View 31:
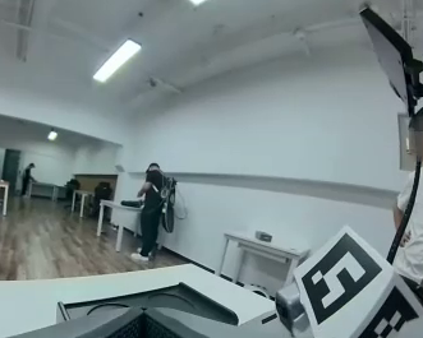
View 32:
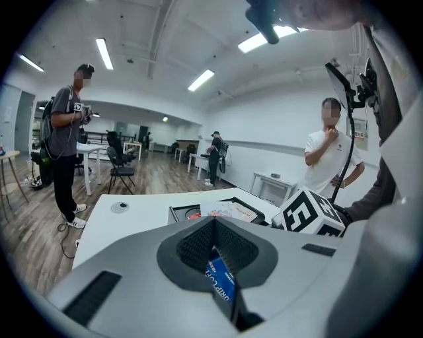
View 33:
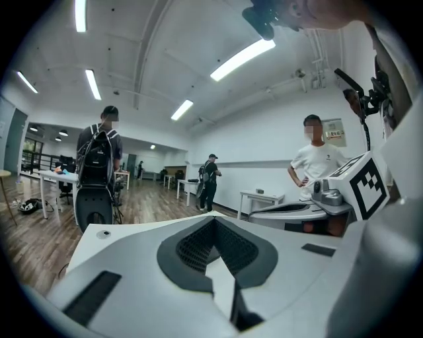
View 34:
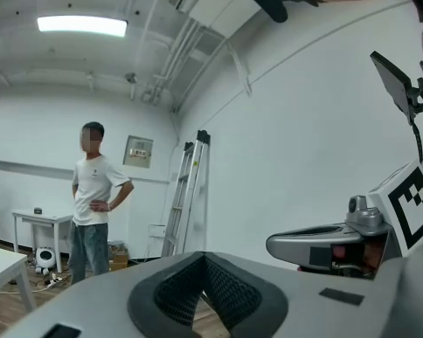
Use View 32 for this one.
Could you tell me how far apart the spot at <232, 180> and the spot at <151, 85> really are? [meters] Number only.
4.70

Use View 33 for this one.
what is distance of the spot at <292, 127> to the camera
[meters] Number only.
1.74

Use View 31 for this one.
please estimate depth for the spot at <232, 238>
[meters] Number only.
2.00

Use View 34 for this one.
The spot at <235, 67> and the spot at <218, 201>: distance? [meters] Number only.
1.54

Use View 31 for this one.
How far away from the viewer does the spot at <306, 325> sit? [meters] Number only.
0.12

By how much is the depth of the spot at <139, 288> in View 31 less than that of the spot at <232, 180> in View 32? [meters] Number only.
2.83

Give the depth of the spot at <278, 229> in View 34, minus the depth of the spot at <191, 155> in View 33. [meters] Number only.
-4.02

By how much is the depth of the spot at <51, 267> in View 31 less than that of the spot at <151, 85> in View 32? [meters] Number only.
1.39

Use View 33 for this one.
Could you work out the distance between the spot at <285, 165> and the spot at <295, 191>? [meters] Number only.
0.60

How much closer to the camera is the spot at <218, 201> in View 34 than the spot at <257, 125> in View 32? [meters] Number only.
1.22

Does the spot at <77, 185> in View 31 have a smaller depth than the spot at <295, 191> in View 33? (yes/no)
No

